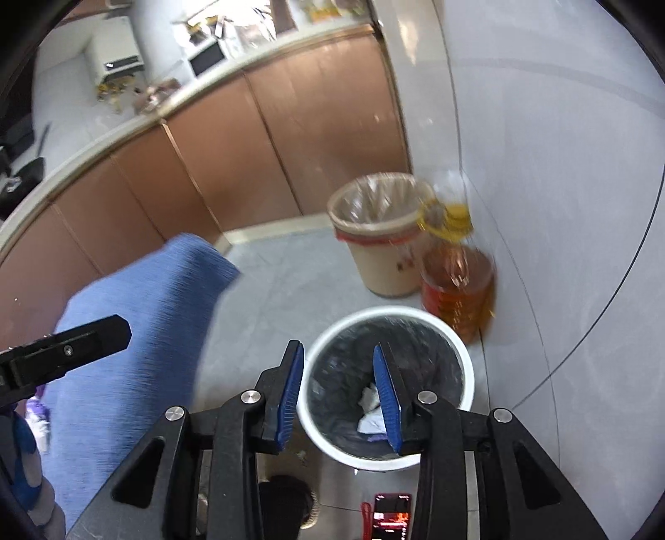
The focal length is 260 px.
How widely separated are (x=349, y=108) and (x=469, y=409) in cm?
85.4

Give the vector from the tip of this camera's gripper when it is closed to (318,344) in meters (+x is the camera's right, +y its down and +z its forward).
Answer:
(-0.031, 0.060, 0.263)

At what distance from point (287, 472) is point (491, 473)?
21.50 inches

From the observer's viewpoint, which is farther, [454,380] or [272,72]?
[272,72]

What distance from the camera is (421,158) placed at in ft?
2.044

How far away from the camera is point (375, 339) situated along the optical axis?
429 millimetres

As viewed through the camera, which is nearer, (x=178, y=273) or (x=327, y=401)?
(x=178, y=273)

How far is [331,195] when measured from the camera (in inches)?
37.83

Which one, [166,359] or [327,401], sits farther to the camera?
[327,401]

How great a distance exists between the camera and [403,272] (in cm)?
65.7

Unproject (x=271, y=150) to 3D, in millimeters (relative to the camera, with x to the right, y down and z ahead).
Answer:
(-246, -491, 843)

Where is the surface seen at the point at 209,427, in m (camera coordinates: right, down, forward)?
(-0.039, 0.044, 0.062)

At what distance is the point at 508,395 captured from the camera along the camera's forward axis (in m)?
0.354

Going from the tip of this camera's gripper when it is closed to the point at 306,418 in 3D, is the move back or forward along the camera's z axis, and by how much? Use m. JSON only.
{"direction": "forward", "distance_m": 0.183}

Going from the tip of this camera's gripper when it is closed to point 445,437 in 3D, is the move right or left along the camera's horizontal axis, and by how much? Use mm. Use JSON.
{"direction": "right", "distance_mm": 27}

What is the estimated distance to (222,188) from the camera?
0.985 meters

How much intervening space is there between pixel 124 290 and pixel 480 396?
0.733 metres

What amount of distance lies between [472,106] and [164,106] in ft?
3.560

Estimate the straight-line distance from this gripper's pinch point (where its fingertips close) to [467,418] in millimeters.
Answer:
77

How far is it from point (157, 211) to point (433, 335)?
1.016 meters

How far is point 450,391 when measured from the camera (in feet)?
1.133

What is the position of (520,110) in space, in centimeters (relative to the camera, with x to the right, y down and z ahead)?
(23.0, -21.7, 20.5)

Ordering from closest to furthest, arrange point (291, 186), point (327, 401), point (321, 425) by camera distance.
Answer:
point (321, 425) → point (327, 401) → point (291, 186)

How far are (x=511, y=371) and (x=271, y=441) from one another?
44.9 centimetres

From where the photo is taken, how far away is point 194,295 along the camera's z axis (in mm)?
279

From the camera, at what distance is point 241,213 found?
108.3 cm

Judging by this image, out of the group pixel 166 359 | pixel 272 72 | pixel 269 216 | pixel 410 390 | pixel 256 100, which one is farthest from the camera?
pixel 269 216
